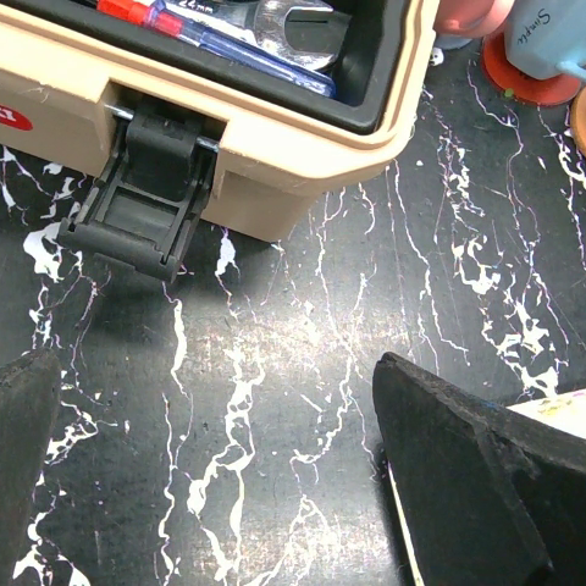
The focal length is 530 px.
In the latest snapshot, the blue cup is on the right.
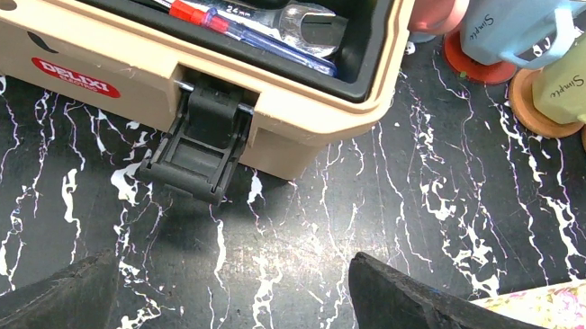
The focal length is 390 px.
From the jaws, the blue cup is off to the right as seen in the photo.
